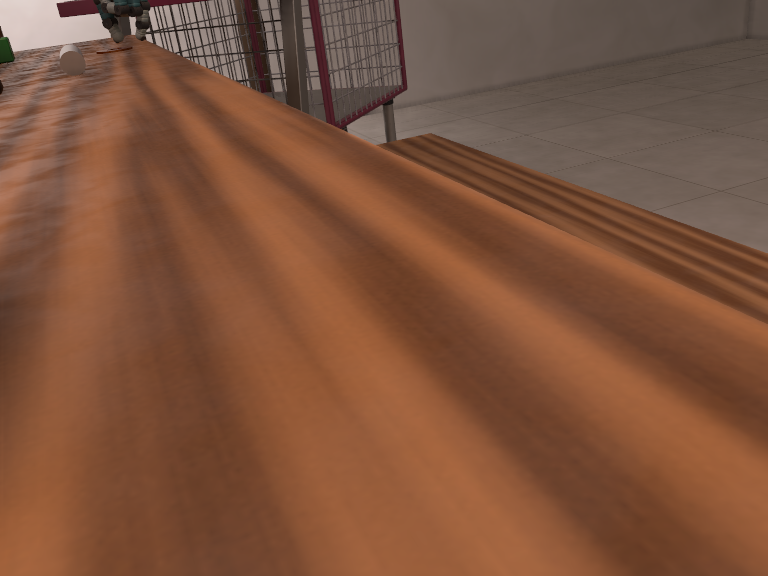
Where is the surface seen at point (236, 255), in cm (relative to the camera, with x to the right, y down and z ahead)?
(-4.8, -1.1, 22.9)

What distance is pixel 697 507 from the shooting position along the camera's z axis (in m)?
0.108

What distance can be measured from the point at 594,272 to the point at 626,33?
17.437 ft

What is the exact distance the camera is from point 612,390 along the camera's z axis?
13.8 centimetres

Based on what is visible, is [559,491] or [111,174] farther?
[111,174]

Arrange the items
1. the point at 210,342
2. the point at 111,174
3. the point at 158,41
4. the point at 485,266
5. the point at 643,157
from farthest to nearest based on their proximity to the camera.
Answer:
the point at 158,41 → the point at 643,157 → the point at 111,174 → the point at 485,266 → the point at 210,342

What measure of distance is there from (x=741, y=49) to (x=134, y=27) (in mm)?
4078

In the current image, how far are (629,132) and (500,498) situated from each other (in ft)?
11.321

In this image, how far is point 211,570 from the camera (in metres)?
0.108

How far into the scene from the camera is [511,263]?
0.650 feet

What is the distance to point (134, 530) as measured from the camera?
0.385 feet

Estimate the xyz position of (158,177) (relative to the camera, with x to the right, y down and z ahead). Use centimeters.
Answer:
(-10.8, -5.3, 33.5)

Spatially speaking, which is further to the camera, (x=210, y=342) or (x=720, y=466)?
(x=210, y=342)

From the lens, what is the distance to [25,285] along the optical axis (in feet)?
0.742

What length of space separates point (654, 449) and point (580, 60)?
515.5 centimetres

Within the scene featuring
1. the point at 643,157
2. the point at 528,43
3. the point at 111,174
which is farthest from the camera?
the point at 528,43

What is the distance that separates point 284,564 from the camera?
0.107 meters

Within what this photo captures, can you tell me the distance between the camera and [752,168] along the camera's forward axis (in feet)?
8.587

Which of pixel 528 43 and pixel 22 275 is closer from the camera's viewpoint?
pixel 22 275

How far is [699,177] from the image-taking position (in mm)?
2594

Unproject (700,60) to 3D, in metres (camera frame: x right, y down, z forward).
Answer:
(2.158, -1.551, 4.751)

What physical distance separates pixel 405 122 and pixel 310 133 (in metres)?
3.765

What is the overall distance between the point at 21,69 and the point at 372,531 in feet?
3.558
